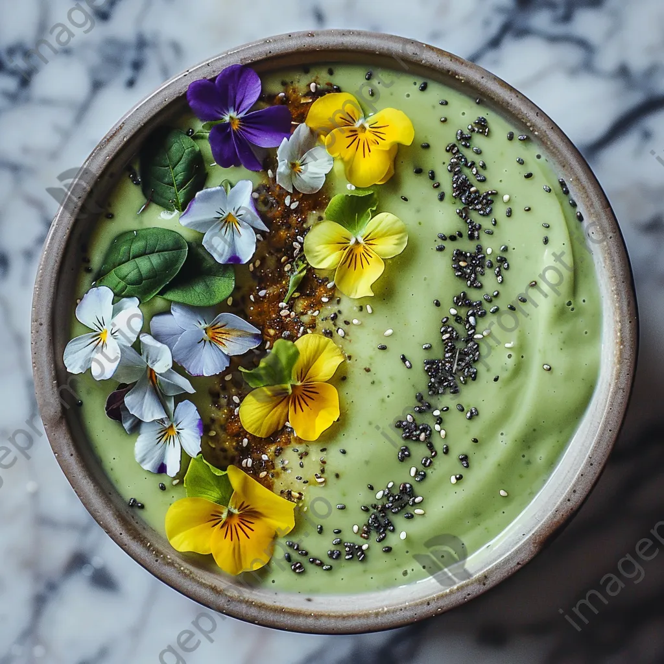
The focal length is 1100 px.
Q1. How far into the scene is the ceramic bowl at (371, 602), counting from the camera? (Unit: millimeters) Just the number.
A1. 287

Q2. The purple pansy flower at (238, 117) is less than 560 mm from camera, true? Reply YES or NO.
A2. YES

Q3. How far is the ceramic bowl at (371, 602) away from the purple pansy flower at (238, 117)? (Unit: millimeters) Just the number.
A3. 130

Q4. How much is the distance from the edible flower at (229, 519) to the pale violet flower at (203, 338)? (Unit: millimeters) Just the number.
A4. 48

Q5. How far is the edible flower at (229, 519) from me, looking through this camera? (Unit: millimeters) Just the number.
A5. 288

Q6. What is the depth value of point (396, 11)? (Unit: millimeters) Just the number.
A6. 314

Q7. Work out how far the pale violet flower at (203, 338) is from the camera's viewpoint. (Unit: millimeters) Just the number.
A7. 283

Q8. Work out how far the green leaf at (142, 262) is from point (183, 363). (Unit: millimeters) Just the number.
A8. 28

